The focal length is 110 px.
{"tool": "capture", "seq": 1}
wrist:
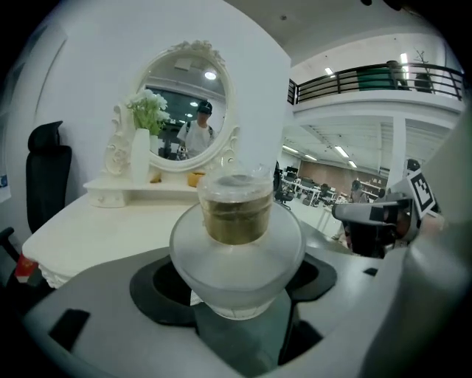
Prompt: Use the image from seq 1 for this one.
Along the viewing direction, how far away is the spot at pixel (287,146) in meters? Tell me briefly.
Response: I'd estimate 3.93 m.

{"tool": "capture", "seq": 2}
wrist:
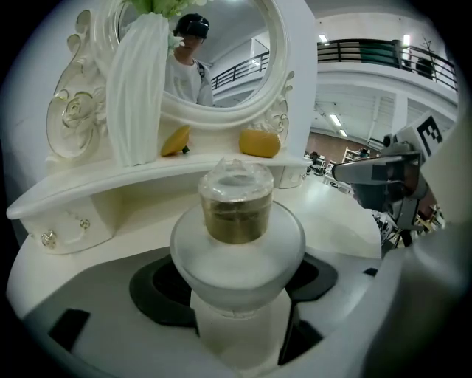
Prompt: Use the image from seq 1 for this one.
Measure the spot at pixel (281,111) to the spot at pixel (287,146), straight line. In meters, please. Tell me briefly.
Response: The distance is about 3.79 m.

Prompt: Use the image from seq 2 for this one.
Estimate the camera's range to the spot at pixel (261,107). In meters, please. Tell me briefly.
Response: Somewhere near 0.27 m.

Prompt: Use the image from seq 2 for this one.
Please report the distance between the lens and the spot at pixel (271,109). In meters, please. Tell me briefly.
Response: It's roughly 0.30 m from the lens.

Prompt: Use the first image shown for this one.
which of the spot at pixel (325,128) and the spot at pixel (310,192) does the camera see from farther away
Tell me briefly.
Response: The farther one is the spot at pixel (310,192).

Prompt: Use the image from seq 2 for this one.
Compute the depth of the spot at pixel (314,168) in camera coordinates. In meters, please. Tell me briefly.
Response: The spot at pixel (314,168) sits about 4.92 m away.

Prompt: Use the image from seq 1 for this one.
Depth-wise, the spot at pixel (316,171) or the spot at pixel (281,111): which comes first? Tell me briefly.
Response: The spot at pixel (281,111), by the look of it.

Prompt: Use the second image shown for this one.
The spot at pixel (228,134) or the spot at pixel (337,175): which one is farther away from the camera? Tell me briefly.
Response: It's the spot at pixel (228,134).

